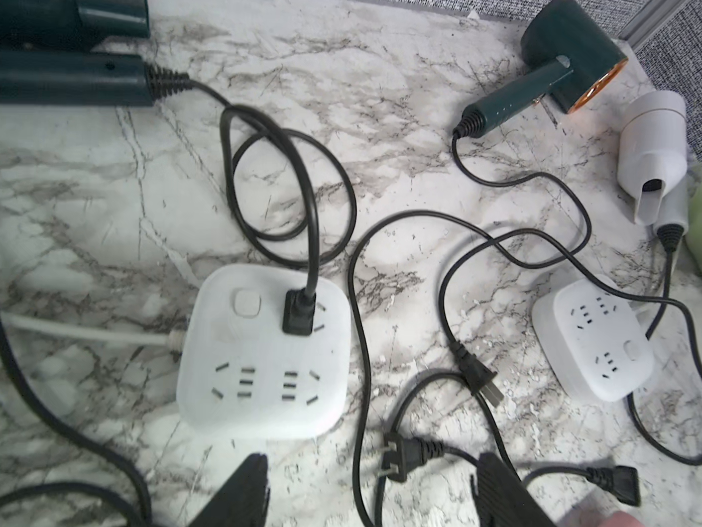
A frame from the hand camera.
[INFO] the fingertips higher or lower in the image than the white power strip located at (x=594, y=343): lower
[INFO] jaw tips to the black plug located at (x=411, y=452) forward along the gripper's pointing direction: 3.3 in
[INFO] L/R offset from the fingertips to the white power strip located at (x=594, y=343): right by 7.7 in
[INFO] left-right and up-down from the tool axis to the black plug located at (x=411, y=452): right by 1.1 in; down by 4.2 in
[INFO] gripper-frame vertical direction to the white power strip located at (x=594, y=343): down
